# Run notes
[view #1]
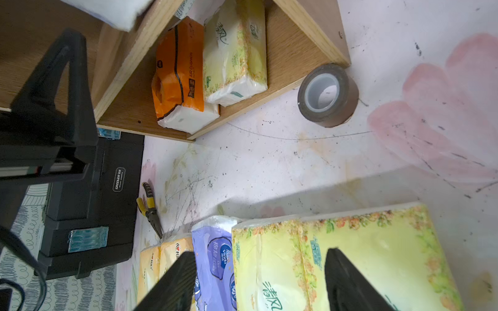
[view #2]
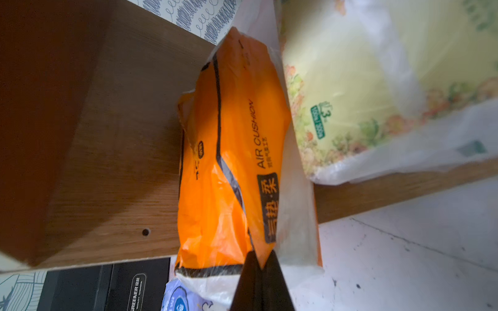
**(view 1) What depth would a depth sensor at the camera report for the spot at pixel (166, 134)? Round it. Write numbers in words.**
thirty-eight centimetres

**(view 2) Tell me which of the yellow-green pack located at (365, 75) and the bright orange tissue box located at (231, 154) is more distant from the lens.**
the bright orange tissue box

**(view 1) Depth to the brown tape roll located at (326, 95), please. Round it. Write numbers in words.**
twenty-two centimetres

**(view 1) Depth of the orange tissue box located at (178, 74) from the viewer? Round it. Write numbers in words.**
thirty centimetres

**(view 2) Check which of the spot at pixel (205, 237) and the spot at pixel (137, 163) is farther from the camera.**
the spot at pixel (137, 163)

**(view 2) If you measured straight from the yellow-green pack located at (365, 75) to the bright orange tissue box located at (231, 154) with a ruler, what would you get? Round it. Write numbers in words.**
seven centimetres

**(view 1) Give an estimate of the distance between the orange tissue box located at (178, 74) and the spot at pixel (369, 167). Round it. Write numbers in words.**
twenty-seven centimetres

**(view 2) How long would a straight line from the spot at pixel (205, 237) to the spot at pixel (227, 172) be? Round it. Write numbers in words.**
three centimetres

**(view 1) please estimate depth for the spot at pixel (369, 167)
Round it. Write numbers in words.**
nineteen centimetres

